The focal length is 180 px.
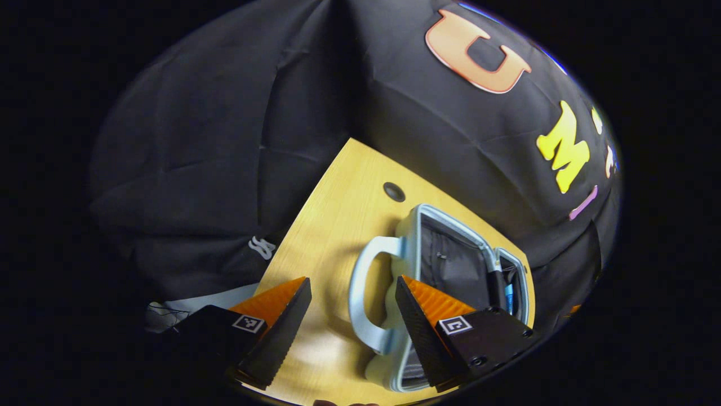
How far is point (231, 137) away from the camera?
33.3 centimetres

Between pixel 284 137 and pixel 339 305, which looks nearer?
pixel 339 305

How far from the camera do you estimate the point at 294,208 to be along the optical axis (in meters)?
0.702

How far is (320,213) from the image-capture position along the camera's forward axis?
0.800 feet

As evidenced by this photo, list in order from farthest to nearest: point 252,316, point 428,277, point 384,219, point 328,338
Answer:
point 384,219 > point 428,277 > point 328,338 > point 252,316

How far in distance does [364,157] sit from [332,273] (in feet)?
1.005

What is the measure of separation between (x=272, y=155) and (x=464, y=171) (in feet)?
1.867

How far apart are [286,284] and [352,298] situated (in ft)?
0.176

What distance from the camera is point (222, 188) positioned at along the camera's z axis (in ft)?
1.379

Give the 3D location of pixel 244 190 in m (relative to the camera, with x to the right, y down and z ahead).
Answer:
(-0.361, -0.060, 0.493)

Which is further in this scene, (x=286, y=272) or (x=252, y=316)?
(x=286, y=272)

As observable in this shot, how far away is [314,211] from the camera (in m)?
0.240

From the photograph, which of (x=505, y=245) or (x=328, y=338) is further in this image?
(x=505, y=245)

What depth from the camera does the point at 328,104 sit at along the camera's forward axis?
0.379m

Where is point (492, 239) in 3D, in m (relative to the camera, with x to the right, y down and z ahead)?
(0.463, 0.128, 0.484)

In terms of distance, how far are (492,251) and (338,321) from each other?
1.056ft

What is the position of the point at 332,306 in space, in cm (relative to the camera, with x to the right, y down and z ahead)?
(-2.8, 12.2, 16.7)

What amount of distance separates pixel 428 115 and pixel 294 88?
338mm

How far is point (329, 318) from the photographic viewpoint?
15.5 cm

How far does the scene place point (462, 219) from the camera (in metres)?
0.452

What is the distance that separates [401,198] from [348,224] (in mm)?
168

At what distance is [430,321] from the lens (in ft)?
0.247

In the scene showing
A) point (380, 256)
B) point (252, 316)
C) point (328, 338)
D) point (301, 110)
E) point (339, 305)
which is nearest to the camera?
point (252, 316)
